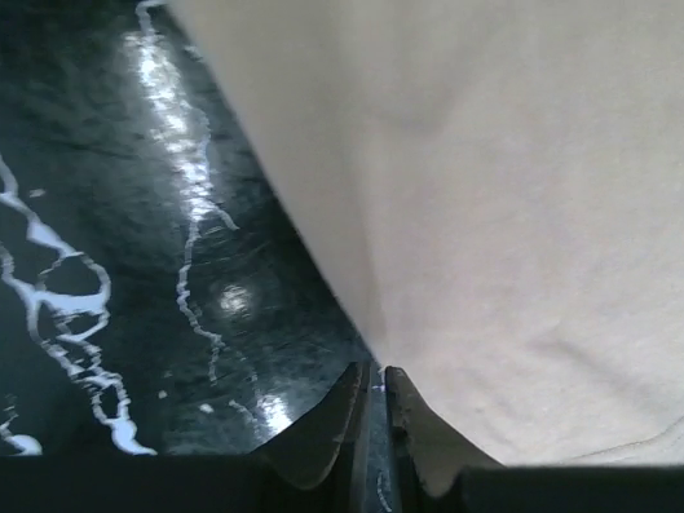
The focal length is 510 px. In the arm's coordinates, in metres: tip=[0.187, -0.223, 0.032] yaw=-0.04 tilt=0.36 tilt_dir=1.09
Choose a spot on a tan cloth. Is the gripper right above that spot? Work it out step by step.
Tan cloth: at (501, 173)
Spot straight below the gripper: (368, 344)
Offset right in the image ≈ 0.037 m
Offset up in the image ≈ 0.057 m
Image right, in the arm's axes = (cos(yaw), sin(yaw)) = (cos(-0.04), sin(-0.04)) = (0.999, -0.040)
Image up, in the arm's axes = (-sin(yaw), cos(yaw)) = (0.040, 0.999)
Move = offset right × image right + offset up × image up = 0.037 × (0.999, -0.040) + 0.057 × (0.040, 0.999) = (0.039, 0.055) m
Goal = tip + move = (0.187, -0.223) + (0.039, 0.055) = (0.226, -0.168) m
Distance to move = √(0.039² + 0.055²) = 0.067 m
Lined up (within 0.02 m)? 0.067 ≥ 0.02, so no
